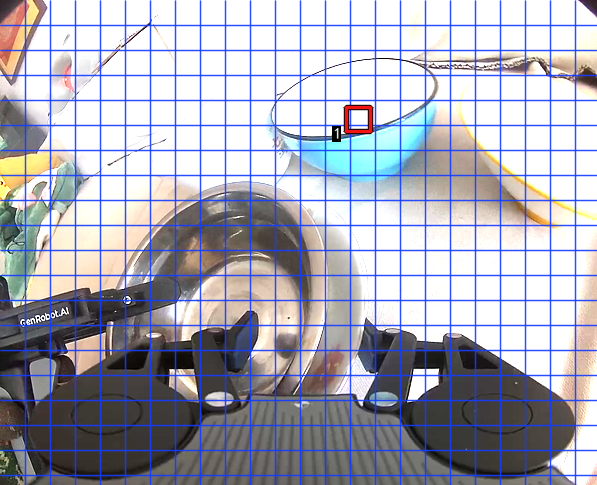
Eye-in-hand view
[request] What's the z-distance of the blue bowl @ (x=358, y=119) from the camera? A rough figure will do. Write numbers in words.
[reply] two hundred thirty-five millimetres
